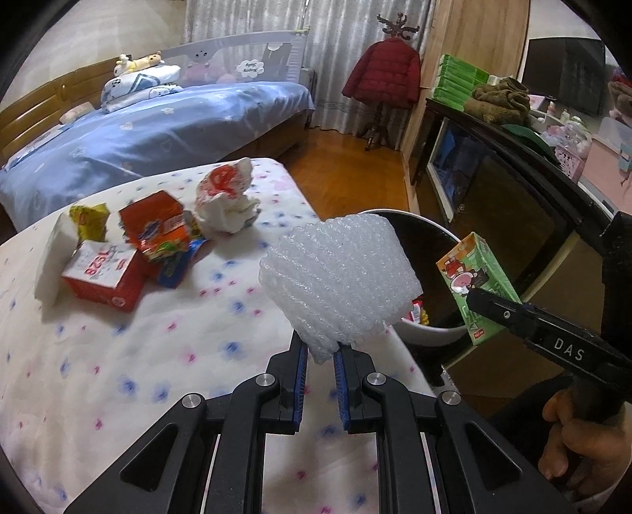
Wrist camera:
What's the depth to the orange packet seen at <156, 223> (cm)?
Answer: 16.0 centimeters
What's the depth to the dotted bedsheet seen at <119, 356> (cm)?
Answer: 12.4 centimeters
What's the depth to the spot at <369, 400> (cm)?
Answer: 7.0 centimeters
